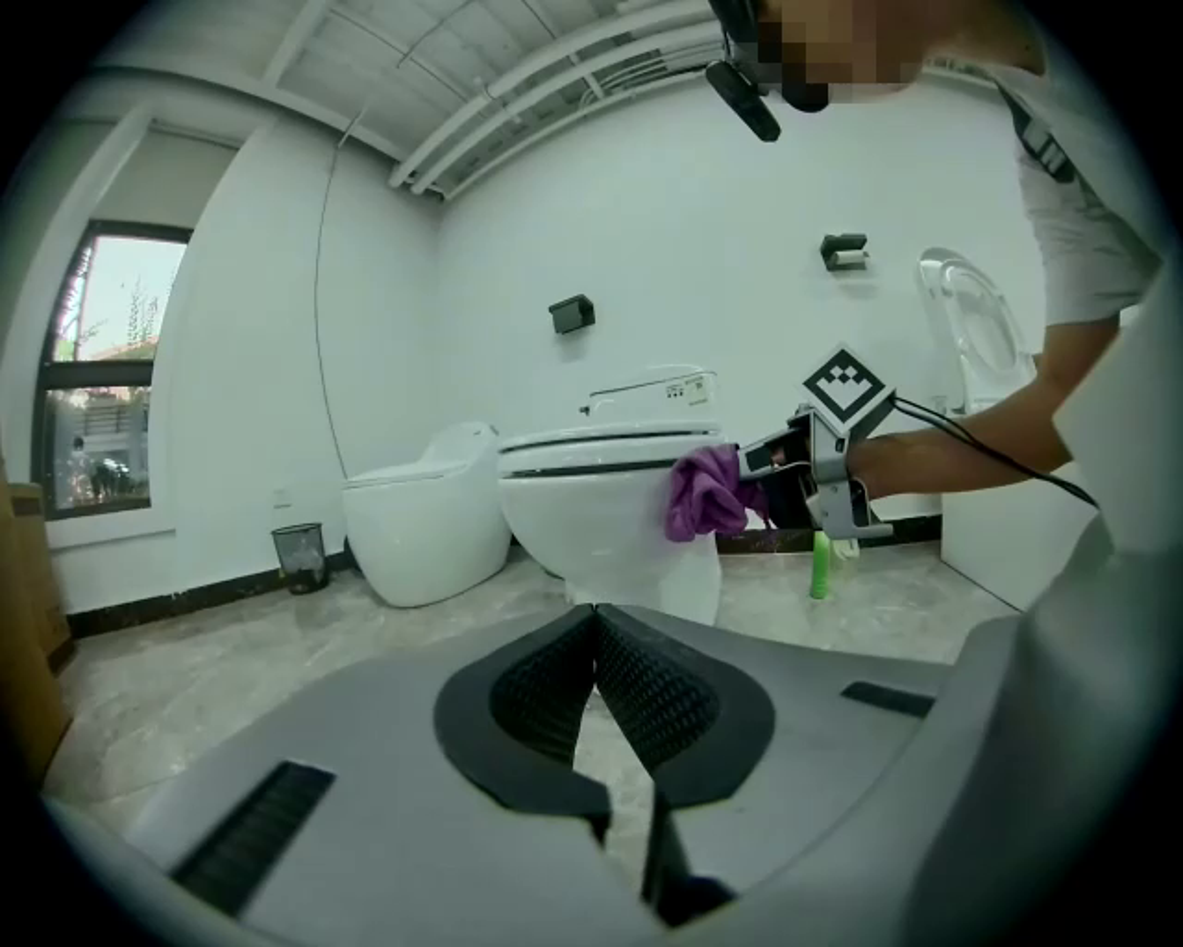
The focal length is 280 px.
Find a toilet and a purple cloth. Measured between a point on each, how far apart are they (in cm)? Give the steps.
Toilet: pixel (426, 524), depth ≈ 77.9 cm
Purple cloth: pixel (708, 498), depth ≈ 27.3 cm
Gap in the image plane ≈ 64.2 cm
Depth gap = 77.9 − 27.3 = 50.6 cm
Distance = √(gap in the image plane² + depth gap²) = √(64.2² + 50.6²) = 81.7 cm
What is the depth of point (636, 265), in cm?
105.7
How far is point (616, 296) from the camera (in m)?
1.11
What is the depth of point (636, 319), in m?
1.09
